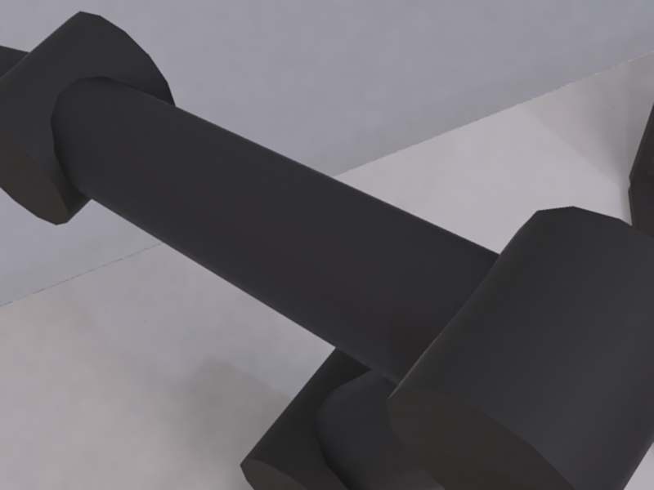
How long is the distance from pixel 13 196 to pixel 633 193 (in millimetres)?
444

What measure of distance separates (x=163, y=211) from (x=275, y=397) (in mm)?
242

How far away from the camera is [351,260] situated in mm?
452

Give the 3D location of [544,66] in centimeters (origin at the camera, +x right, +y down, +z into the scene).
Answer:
(35.8, -29.4, 183.3)

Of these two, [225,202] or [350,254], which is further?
[225,202]

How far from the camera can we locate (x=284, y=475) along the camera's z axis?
0.568 metres

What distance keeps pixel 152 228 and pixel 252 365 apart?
0.730 ft

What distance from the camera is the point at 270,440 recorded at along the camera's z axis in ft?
1.933

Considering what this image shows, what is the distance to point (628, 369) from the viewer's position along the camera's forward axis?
14.98 inches

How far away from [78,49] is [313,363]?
10.43 inches

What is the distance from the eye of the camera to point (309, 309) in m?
0.470

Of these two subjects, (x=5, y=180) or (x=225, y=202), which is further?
(x=5, y=180)

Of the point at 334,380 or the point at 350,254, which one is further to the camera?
the point at 334,380

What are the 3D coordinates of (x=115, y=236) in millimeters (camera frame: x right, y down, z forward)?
(-312, -13, 1642)

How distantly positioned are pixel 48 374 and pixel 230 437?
0.430 ft

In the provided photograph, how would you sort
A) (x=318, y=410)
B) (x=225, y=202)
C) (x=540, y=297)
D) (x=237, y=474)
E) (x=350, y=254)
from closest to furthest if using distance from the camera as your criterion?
(x=540, y=297) < (x=350, y=254) < (x=225, y=202) < (x=318, y=410) < (x=237, y=474)

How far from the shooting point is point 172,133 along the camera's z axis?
554mm

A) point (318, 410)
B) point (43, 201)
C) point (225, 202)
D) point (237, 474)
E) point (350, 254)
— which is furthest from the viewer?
point (237, 474)

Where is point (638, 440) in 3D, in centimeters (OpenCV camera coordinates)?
(10.7, 6.8, 38.4)

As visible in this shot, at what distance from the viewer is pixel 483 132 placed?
86.2 centimetres

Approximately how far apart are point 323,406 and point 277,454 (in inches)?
1.35

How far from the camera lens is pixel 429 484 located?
0.496 m

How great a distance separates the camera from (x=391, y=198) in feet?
2.719
